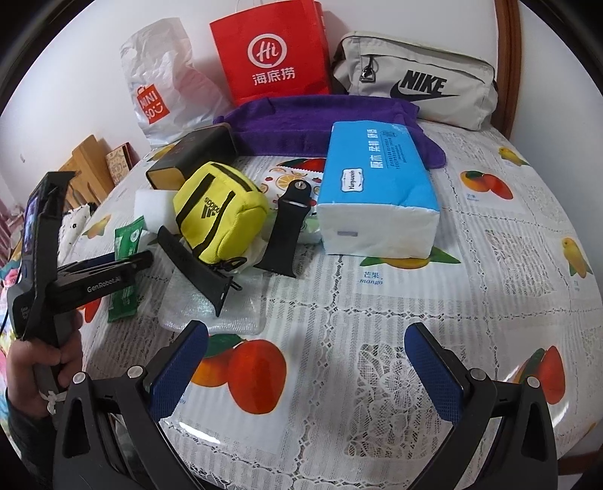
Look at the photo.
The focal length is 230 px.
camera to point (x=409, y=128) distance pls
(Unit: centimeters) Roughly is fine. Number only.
24

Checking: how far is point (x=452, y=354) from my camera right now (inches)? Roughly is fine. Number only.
3

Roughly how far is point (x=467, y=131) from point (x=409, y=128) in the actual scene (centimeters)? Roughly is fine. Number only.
23

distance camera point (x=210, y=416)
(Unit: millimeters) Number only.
122

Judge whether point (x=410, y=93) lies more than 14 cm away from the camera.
Yes.

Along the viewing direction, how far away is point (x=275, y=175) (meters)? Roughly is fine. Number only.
0.21

